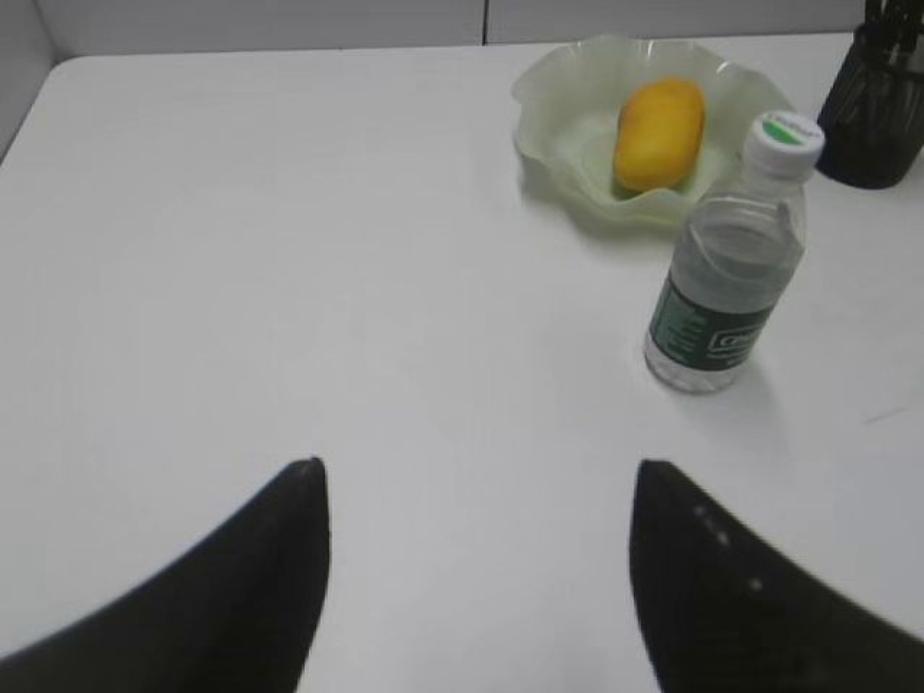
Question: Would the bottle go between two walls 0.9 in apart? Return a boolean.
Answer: false

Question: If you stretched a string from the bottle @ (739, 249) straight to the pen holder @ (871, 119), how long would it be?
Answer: 10.5 in

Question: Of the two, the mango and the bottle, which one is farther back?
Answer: the mango

